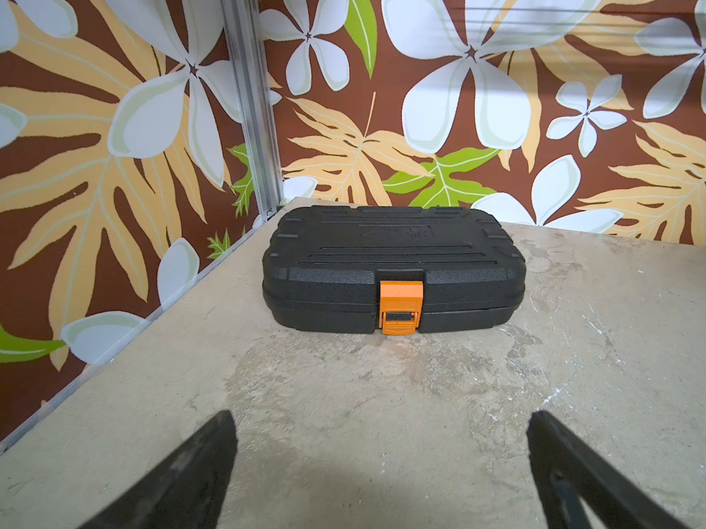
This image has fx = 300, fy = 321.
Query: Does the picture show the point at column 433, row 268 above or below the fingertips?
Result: above
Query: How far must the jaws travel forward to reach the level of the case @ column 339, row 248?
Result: 183 mm
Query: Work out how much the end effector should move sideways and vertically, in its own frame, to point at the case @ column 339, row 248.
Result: left 40 mm and down 24 mm
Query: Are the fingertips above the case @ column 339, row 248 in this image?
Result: no
